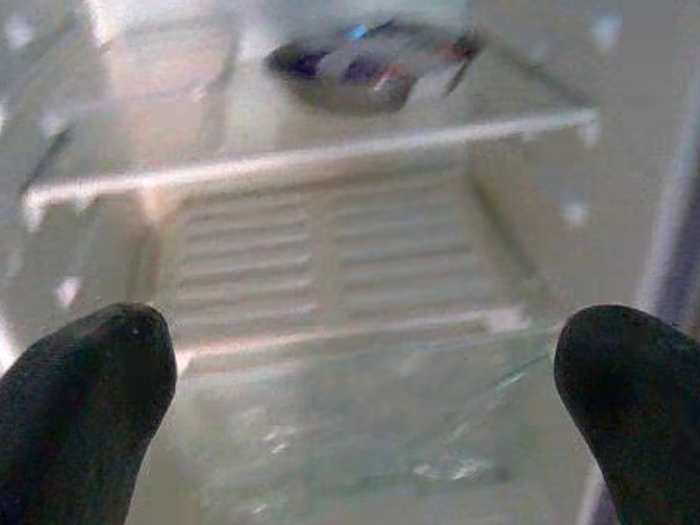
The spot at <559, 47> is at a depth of 43.9cm.
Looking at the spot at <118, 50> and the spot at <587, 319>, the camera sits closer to the spot at <587, 319>.
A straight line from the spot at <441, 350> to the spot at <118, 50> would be 37.9cm long.
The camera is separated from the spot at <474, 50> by 43.6cm.
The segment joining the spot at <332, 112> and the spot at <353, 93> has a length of 2.0cm.
